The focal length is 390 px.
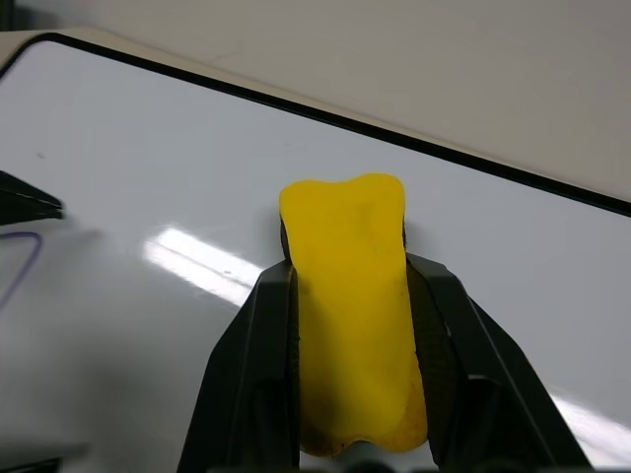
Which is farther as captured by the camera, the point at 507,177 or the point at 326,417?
the point at 507,177

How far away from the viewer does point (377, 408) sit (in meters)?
0.086

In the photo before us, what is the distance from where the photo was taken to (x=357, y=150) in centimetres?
13.7

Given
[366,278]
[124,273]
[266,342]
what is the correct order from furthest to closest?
1. [124,273]
2. [366,278]
3. [266,342]

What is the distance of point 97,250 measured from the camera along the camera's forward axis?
13.6cm

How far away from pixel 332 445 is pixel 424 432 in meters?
0.020

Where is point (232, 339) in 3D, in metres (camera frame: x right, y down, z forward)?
(-0.014, 0.019, 0.072)

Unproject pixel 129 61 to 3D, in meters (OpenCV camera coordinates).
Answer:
(-0.078, -0.076, 0.166)

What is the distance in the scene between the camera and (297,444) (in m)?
0.070

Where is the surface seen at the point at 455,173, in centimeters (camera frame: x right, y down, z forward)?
(4.9, -2.1, 13.0)

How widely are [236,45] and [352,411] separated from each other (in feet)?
0.509

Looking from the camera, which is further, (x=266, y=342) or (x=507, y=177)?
(x=507, y=177)

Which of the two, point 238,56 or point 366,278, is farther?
point 238,56

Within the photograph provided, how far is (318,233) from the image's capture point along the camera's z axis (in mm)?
102

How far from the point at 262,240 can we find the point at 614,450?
4.57 inches

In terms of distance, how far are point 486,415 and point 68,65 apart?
198 millimetres

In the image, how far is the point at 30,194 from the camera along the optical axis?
12.0cm

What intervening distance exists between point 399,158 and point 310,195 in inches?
1.72

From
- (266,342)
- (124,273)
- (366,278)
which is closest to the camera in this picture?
(266,342)

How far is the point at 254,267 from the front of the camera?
0.420 ft

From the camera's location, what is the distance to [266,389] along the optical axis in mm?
64

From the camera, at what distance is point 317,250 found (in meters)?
0.099

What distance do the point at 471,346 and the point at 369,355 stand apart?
0.028m
